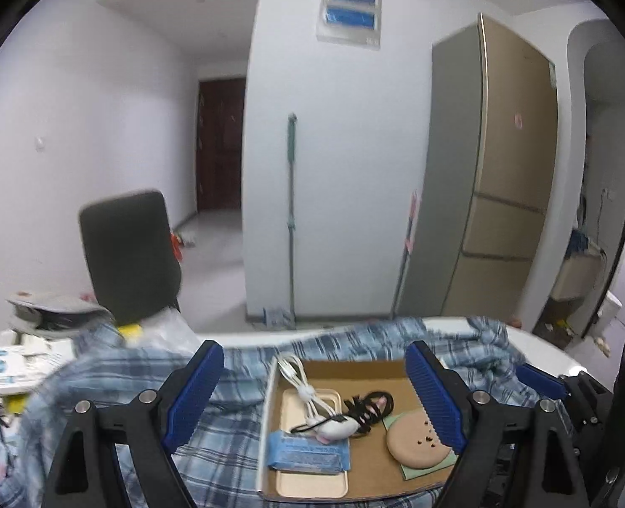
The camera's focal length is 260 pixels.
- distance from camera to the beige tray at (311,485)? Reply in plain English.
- I'd estimate 0.6 ft.
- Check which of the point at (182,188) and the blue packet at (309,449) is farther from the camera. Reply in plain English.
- The point at (182,188) is the farther one.
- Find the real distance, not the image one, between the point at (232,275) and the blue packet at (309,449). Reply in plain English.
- About 6.8 ft, straight-line.
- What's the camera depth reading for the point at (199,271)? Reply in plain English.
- Depth: 7.2 ft.
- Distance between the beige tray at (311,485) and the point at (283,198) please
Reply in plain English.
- The distance is about 4.0 ft.
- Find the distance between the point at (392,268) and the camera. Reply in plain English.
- Looks like 4.9 ft.
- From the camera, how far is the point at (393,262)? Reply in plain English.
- I'd estimate 4.8 ft.
